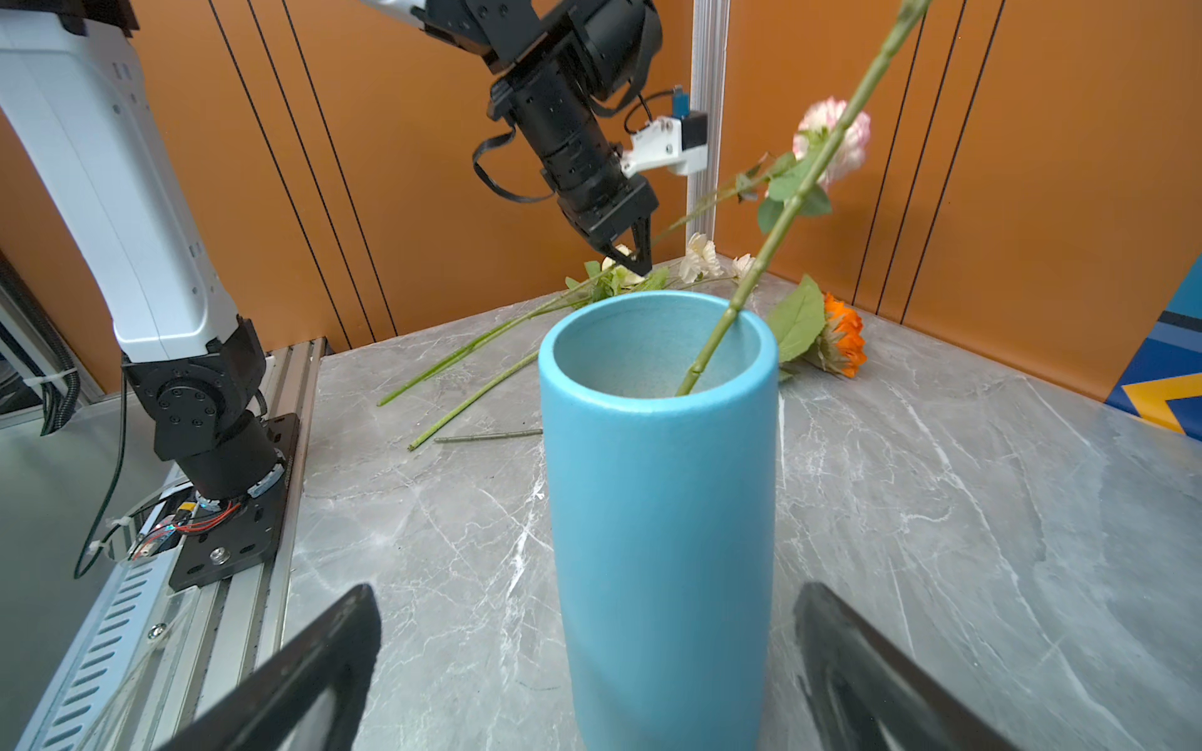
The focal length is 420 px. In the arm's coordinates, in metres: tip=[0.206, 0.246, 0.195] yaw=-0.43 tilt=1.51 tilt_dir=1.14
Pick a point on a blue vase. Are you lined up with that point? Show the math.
Blue vase: at (661, 470)
Going straight down, the gripper lands: below the image
Offset right in the image ≈ 0.021 m
Offset up in the image ≈ 0.023 m
Image right, in the arm's axes = (cos(yaw), sin(yaw)) = (cos(-0.43), sin(-0.43)) = (0.909, -0.417)
Image up, in the arm's axes = (-sin(yaw), cos(yaw)) = (0.417, 0.909)
Move = offset right × image right + offset up × image up = 0.021 × (0.909, -0.417) + 0.023 × (0.417, 0.909) = (0.029, 0.012) m
Goal = tip + move = (0.206, 0.246) + (0.029, 0.012) = (0.235, 0.258) m
Distance to move = √(0.029² + 0.012²) = 0.031 m
Lined up (within 0.02 m)? 0.031 ≥ 0.02, so no
